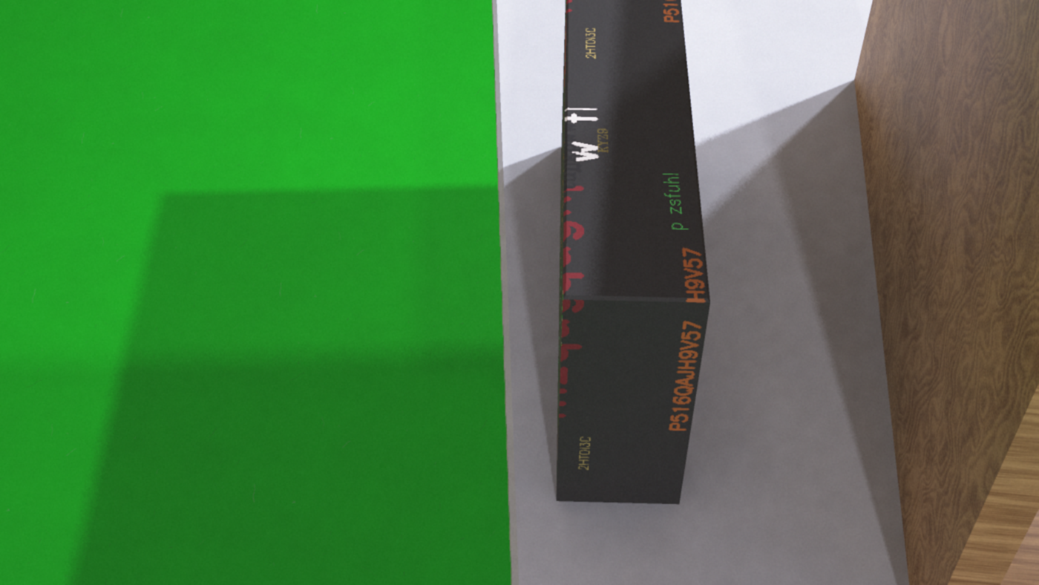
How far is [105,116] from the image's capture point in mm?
1535

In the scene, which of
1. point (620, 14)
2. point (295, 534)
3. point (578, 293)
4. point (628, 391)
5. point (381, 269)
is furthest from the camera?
point (381, 269)

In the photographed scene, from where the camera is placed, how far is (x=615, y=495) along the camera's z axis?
1.296 ft

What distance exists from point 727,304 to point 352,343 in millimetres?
866

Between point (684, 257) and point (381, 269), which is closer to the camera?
point (684, 257)

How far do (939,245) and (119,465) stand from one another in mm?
961

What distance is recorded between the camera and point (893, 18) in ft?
1.547

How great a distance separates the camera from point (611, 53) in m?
0.404

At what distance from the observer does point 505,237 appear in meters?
0.480

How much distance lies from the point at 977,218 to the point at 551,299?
0.164 m

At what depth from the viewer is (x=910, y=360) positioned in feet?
1.310

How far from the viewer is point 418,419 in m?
1.222

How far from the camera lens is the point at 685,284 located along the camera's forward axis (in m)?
0.335

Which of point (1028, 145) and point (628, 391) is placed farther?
point (628, 391)

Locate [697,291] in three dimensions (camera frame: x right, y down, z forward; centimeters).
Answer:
(4.6, 0.0, 33.3)

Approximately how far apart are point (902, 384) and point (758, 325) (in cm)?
5.8

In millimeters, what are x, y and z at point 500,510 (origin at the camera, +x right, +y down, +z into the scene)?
(-17, 194, 1151)
